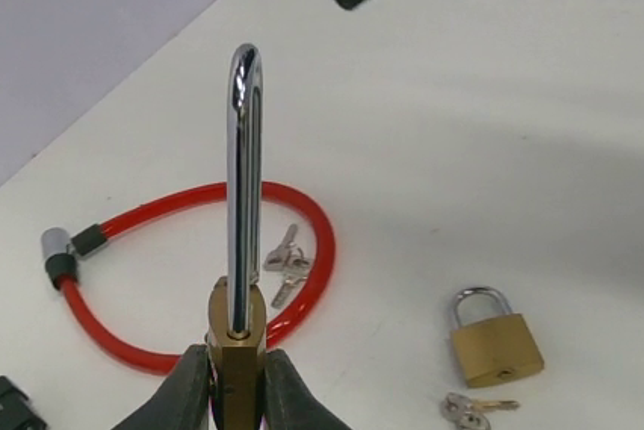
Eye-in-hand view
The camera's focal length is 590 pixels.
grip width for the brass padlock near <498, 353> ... 3.5 centimeters
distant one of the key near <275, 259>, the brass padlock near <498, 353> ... the key
